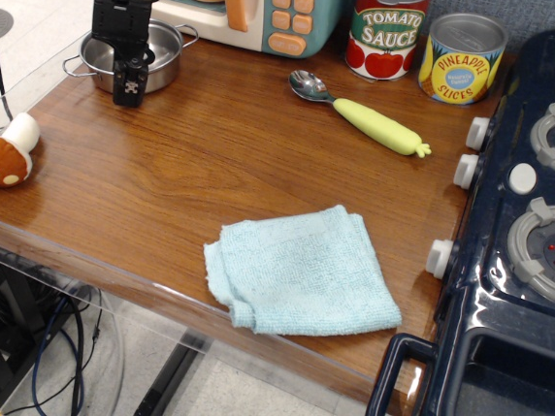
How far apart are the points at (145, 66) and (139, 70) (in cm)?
0.9
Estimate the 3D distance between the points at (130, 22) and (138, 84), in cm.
5.3
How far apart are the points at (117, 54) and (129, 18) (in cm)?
7.6
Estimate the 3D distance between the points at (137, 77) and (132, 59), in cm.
1.9
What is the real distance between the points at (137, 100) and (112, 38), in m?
0.062
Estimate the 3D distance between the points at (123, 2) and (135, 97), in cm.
9.0
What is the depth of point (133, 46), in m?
0.506
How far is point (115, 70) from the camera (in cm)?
50.5
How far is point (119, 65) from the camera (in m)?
0.507
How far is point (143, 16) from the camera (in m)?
0.495
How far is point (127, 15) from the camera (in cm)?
49.2
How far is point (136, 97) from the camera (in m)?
0.541
